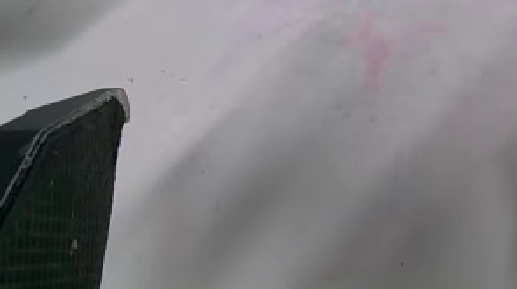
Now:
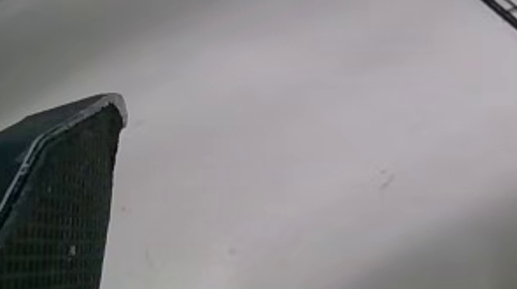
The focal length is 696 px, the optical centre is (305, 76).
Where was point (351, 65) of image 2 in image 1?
out of view
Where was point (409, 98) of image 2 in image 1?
out of view
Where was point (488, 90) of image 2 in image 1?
out of view
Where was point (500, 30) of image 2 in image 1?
out of view
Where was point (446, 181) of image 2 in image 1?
out of view
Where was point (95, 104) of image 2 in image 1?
on the gripper
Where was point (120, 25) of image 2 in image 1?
out of view
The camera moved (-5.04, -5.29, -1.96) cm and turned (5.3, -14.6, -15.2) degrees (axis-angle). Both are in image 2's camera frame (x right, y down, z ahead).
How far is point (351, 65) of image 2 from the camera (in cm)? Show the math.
In image 1: out of view, so can't triangulate
Estimated depth ≈ 28.9 cm
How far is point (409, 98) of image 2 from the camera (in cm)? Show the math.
In image 1: out of view, so can't triangulate
Estimated depth ≈ 27.2 cm
